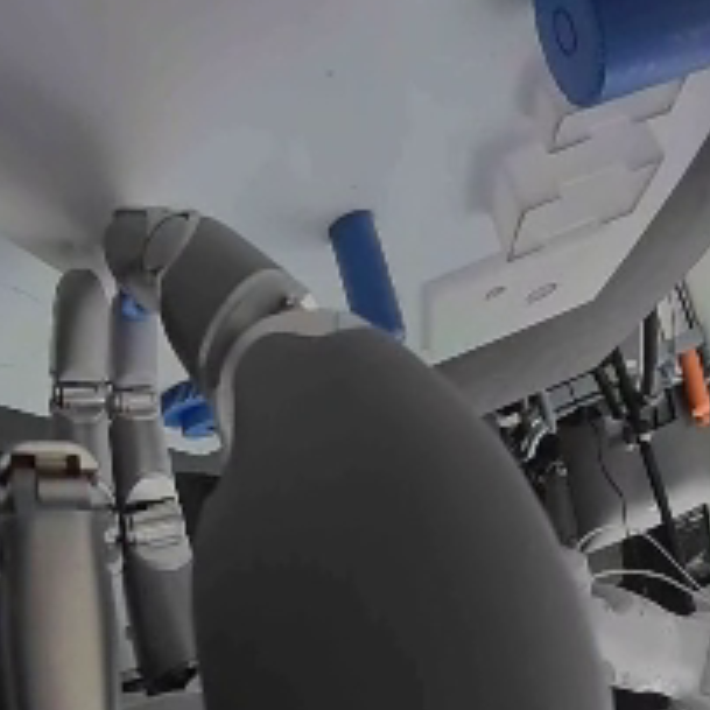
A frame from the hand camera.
Prompt: i need the depth for the slanted peg located at <355, 264>
Response: 151 millimetres

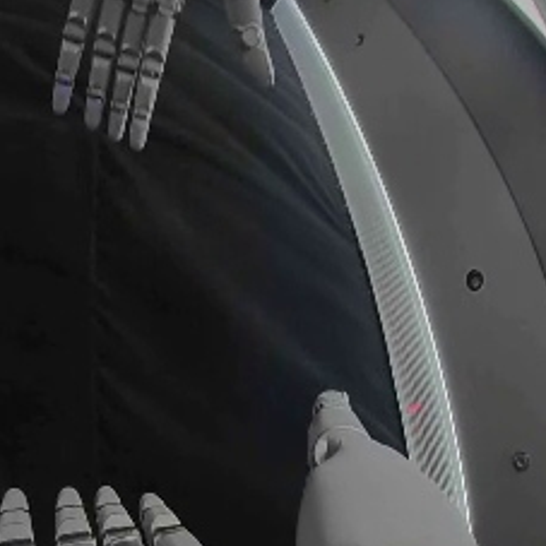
Prompt: i need the depth for the spot at <311, 299>
Response: 1202 millimetres

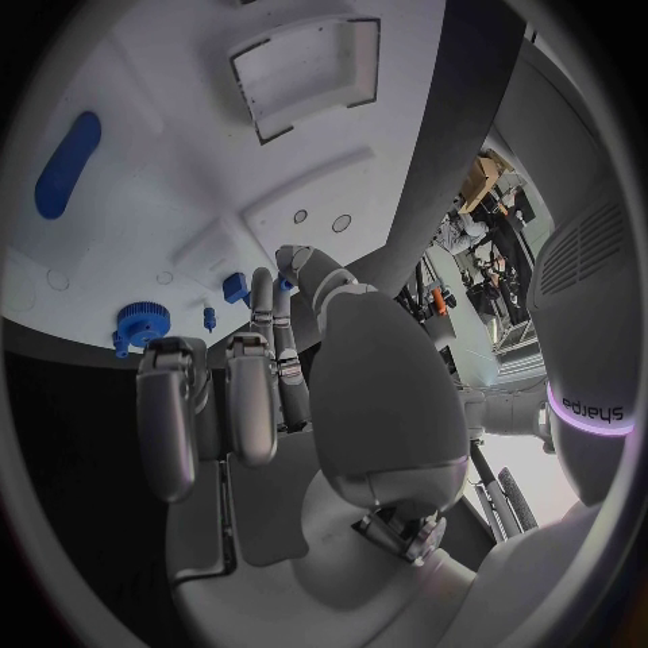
Prompt: i need the depth for the spot at <470, 222>
Response: 1715 millimetres

